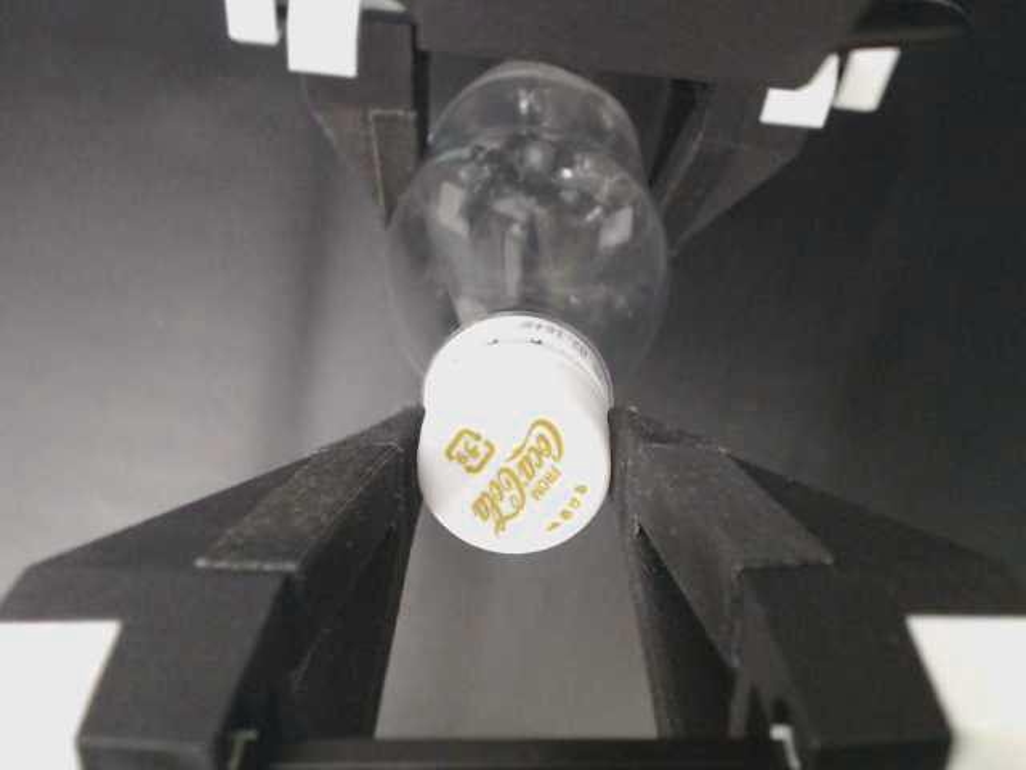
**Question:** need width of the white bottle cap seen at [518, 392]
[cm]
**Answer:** 2.7 centimeters

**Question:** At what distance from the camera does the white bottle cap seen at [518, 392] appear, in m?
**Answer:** 0.149 meters

